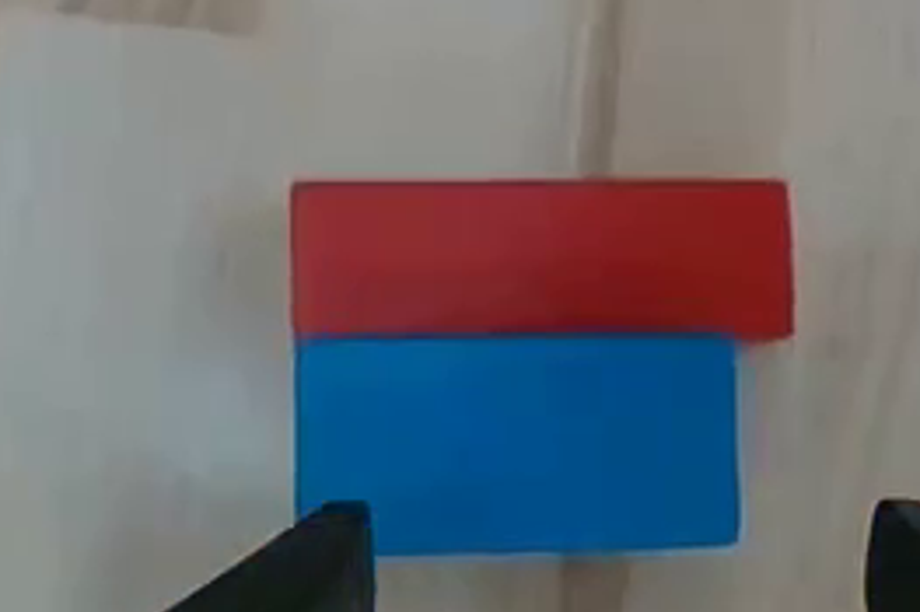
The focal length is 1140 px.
What's the blue block at (526, 442)'s width? Tell me briefly.
Best guess: 0.03 m.
How long is the blue block at (526, 442) please? Tell me briefly.
It measures roughly 0.06 m.
Let me know the depth of the blue block at (526, 442). Tell me briefly.
About 0.15 m from the camera.
Quick one: depth of the red block at (425, 257)? Tell me briefly.
Depth: 0.17 m.
